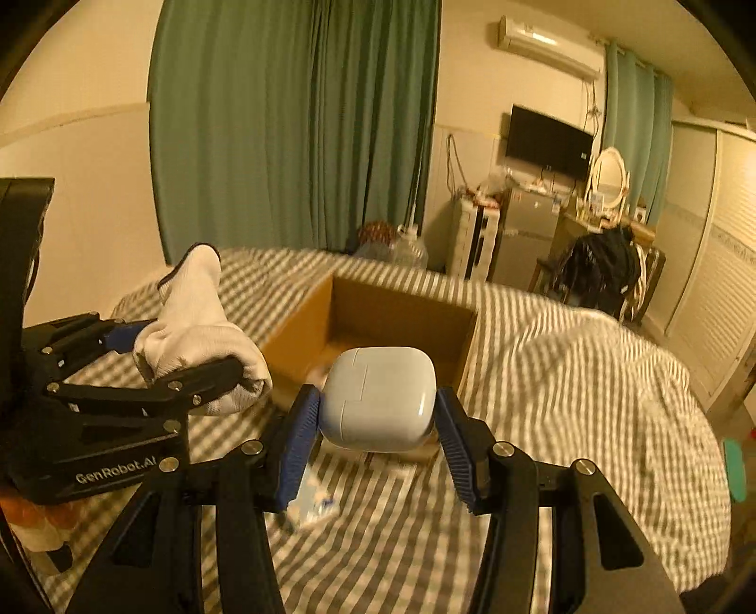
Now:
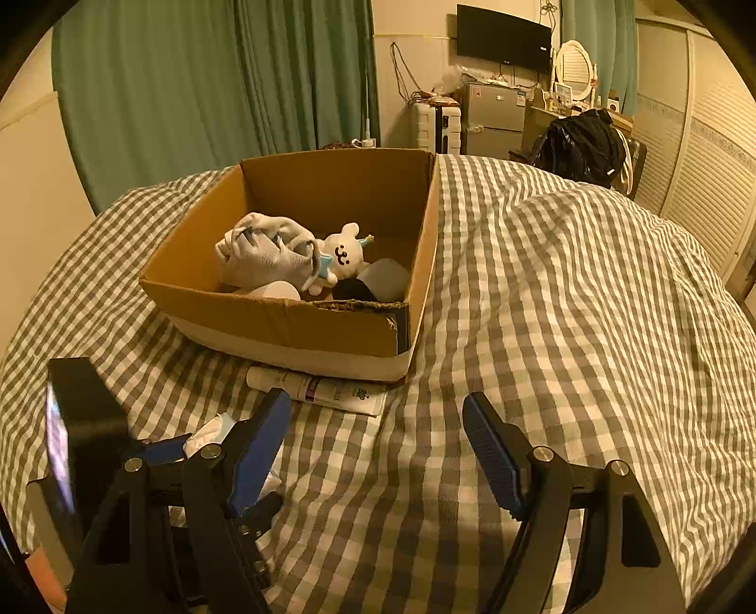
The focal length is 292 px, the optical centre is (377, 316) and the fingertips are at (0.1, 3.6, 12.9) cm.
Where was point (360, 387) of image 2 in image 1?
[400, 462]
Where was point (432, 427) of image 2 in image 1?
[446, 491]
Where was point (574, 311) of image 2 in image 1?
[543, 433]
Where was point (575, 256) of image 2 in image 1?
[557, 392]
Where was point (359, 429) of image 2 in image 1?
[397, 486]
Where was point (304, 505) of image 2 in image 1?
[360, 524]
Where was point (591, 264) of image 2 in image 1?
[569, 398]
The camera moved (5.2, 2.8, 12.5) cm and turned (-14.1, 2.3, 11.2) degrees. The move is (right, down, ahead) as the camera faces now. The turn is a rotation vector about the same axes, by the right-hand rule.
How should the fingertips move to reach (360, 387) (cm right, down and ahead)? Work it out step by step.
Same point in image 1: (400, 462)
Lens distortion: too large to triangulate
Depth ≈ 21.4 cm
Right of the camera = (x − centre x) × depth / focal length = (360 − 377) × 21.4 / 292 = -1.2 cm
Down from the camera = (y − centre y) × depth / focal length = (387 − 316) × 21.4 / 292 = 5.2 cm
From the fingertips = (right, down, depth) − fingertips = (-1.2, 5.2, 21.4) − (0.1, 3.6, 12.9) = (-1.3, 1.6, 8.5) cm
Would the fingertips close on that exact spot? no
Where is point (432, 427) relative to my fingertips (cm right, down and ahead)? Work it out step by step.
Same point in image 1: (446, 491)
Lens distortion: too large to triangulate
Depth ≈ 16.2 cm
Right of the camera ≈ 3.3 cm
Down from the camera ≈ 6.6 cm
From the fingertips = (right, down, depth) − fingertips = (3.3, 6.6, 16.2) − (0.1, 3.6, 12.9) = (3.2, 3.0, 3.3) cm
Would the fingertips close on that exact spot? no
